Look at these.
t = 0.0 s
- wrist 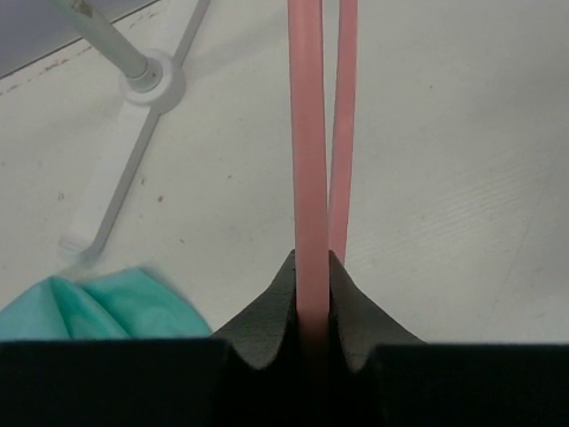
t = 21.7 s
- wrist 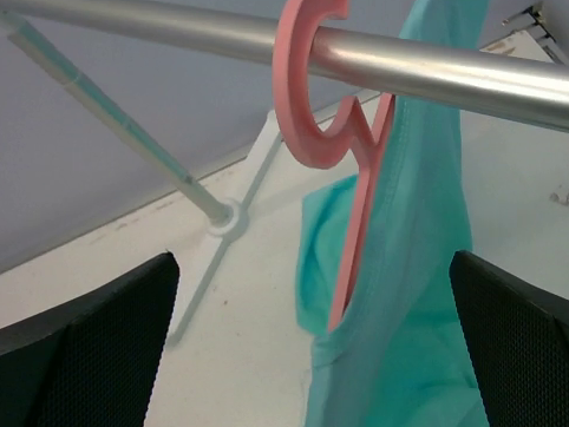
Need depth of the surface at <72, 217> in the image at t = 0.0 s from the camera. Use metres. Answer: 0.475 m.
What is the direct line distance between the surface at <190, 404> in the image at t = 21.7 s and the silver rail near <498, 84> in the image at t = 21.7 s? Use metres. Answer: 0.560 m.
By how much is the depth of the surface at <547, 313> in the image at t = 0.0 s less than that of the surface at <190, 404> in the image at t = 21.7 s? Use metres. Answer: 0.233 m.
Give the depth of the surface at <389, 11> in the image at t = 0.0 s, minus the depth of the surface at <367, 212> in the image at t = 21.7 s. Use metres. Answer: 0.185 m.
